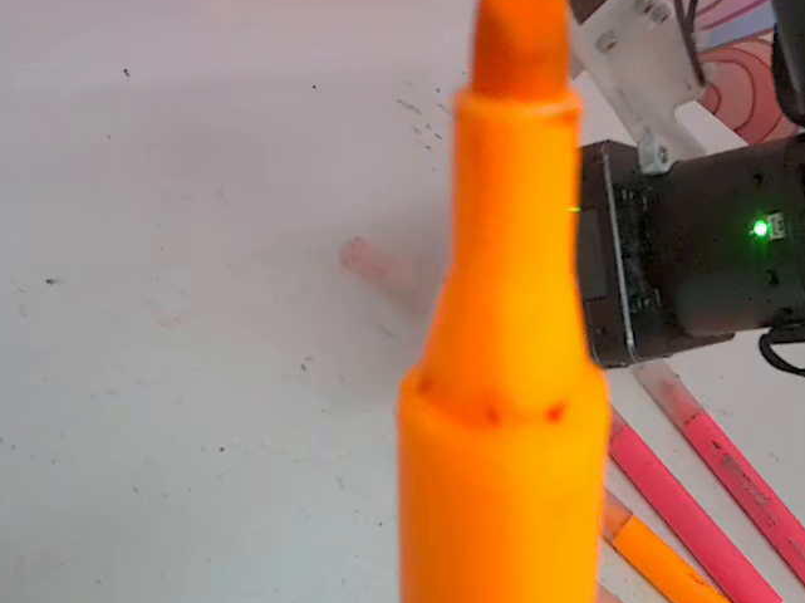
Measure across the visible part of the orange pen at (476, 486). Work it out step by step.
Real size ≈ 1.5 cm
Edges: (399, 486), (602, 486)
Size in pixels = 602 - 399 = 203 px
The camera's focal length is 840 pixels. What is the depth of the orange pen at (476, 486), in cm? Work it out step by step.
Distance from the camera = focal length × real size / size in pixels = 840 × 1.5 / 203 = 6.2 cm
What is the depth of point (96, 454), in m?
0.301
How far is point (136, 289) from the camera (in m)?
0.361
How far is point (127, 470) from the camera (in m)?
0.301
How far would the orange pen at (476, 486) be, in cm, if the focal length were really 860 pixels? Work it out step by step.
Distance from the camera = focal length × real size / size in pixels = 860 × 1.5 / 203 = 6.4 cm
